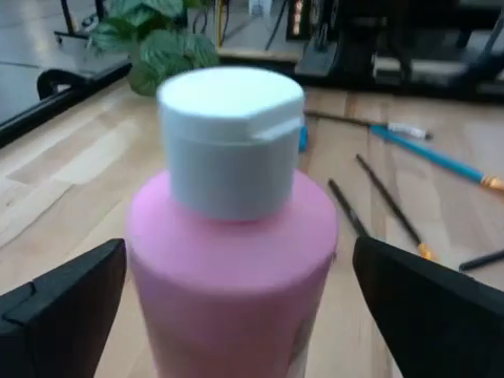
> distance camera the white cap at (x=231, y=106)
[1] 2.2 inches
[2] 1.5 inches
1
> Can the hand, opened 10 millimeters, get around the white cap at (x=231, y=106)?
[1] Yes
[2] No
2
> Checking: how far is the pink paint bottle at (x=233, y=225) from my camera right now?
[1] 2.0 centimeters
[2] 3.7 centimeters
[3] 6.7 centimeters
3
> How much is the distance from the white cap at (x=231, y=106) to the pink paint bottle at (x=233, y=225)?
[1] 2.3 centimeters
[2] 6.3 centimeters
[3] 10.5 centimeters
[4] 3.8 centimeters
1
